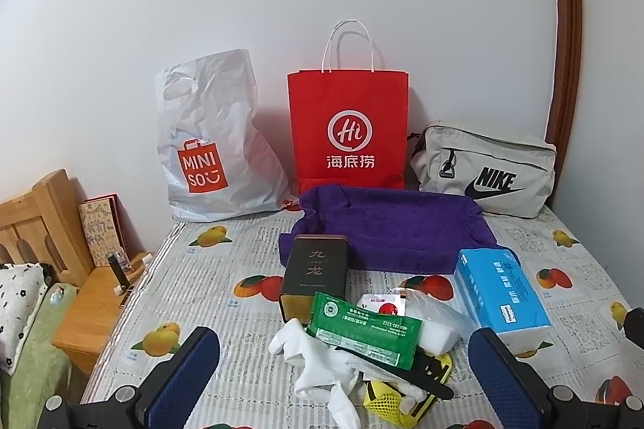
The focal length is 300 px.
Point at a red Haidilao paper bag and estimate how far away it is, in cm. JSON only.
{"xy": [347, 126], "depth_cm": 54.4}
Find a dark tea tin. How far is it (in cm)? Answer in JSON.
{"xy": [313, 274], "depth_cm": 36.6}
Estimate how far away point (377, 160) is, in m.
0.586
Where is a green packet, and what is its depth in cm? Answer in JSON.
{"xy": [367, 335], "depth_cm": 30.7}
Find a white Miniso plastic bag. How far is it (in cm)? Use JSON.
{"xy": [214, 141], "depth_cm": 45.3}
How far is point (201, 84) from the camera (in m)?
0.392
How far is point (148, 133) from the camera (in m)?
0.602
